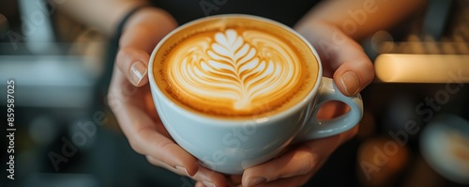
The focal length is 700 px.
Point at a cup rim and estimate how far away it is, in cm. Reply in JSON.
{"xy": [243, 119], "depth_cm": 40.8}
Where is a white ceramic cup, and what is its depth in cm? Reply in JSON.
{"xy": [253, 131], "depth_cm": 41.0}
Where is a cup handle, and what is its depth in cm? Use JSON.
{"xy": [333, 123], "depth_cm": 46.4}
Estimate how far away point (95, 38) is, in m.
0.624
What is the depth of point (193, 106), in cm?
41.7
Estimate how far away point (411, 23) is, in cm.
63.8
